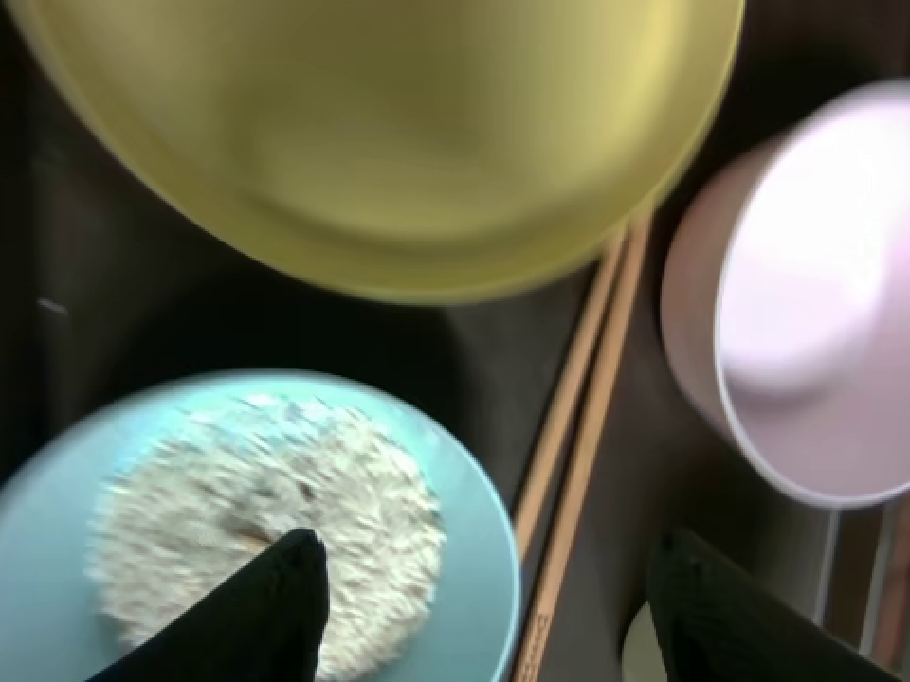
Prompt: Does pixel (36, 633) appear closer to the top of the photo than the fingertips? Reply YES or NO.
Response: NO.

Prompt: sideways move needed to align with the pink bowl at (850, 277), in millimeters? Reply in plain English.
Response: Compared with the fingertips, the pink bowl at (850, 277) sits off to the side by 134mm to the right.

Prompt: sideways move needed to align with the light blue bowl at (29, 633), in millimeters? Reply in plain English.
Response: Compared with the fingertips, the light blue bowl at (29, 633) sits off to the side by 101mm to the left.

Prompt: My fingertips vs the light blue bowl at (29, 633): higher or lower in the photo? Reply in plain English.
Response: In the photo, the fingertips appear higher than the light blue bowl at (29, 633).

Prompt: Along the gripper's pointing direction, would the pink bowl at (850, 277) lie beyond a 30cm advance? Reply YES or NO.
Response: NO

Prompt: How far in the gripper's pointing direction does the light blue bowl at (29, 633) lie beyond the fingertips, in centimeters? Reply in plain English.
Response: To be level with the light blue bowl at (29, 633), the gripper must still advance 2.3cm.

